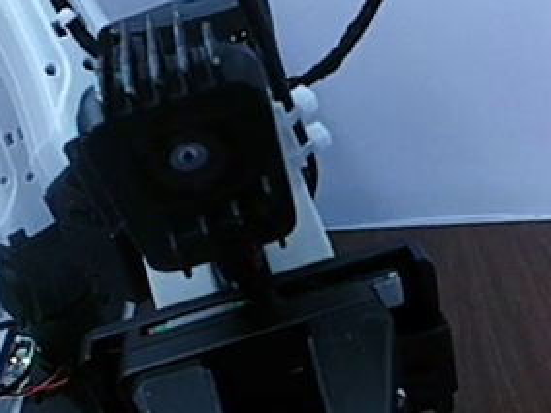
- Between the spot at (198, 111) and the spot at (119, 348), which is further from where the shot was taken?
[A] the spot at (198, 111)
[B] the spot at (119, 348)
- B
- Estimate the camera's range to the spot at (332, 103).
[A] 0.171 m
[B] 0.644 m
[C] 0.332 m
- B
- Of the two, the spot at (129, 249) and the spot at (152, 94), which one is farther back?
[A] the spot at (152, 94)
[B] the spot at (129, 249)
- B
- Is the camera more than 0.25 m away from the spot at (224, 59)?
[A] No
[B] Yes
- A
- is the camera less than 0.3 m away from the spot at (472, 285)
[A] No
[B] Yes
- A
